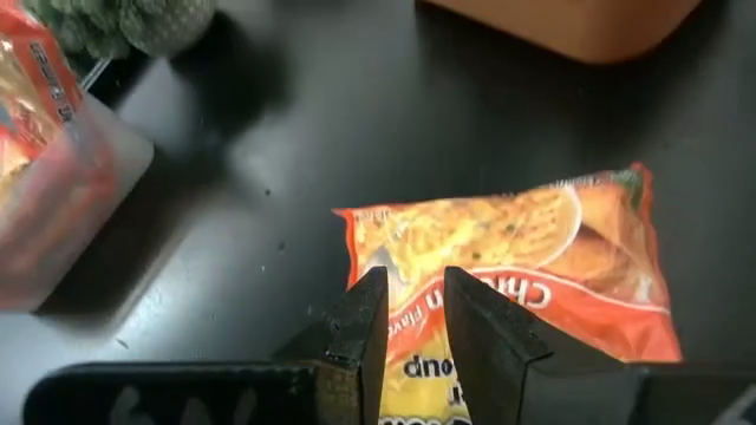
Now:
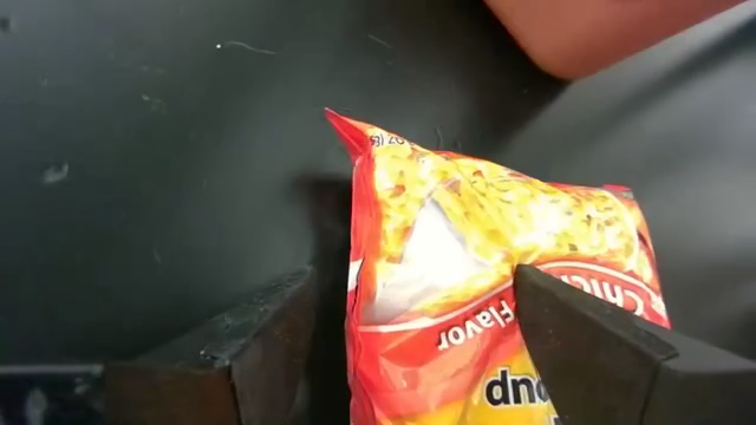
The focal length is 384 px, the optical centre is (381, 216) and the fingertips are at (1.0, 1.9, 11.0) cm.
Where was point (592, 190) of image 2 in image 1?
[547, 190]
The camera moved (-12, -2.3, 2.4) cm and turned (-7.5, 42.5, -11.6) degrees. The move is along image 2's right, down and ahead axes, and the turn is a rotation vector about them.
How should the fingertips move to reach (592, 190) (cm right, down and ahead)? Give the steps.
Same point in image 1: (547, 190)
Lens distortion: small
Corrected for the turn = (547, 190) rotated by (7.5, -42.5, 11.6) degrees = (257, 142)
Shift in x = 257 - 592 = -335 px
Pixels from centre = 257 - 381 = -124 px
Depth = (focal length * move right - pixels from centre * move ahead) / shift = (384 * (-12) - (-124) * 2.4) / (-335) = (-4608 - (-297.6)) / (-335) = -4310.4 / (-335) = 12.9 cm
Right of the camera = (x - centre x) * depth / focal length = (592 - 381) * 12.9 / 384 = 7.1 cm
Down from the camera = (y - centre y) * depth / focal length = (190 - 216) * 12.9 / 384 = -0.9 cm
Offset = (right, down, depth) - fingertips = (7.1, -0.9, 12.9) - (1.0, 1.9, 11.0) = (6.1, -2.8, 1.9) cm
Would the fingertips close on that exact spot? no
